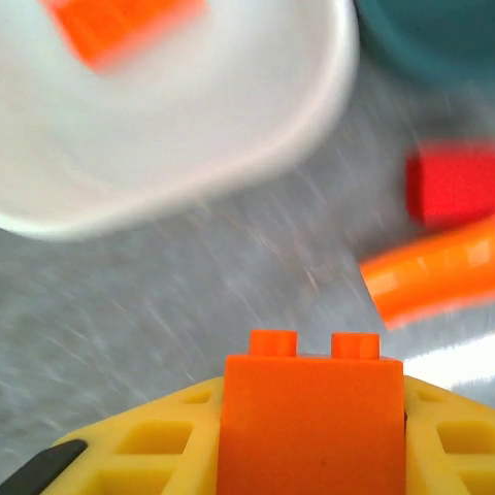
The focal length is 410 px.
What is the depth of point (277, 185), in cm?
20.9
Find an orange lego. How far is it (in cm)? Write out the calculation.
Location: (314, 425)
Edges: (222, 412), (403, 412)
Span in pixels = 403 - 222 = 181 px
Real span ≈ 3.1 cm
Distance = focal length * real span / span in pixels = 410 * 3.1 / 181 = 7.0 cm
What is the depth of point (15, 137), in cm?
17.9
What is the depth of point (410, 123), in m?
0.203
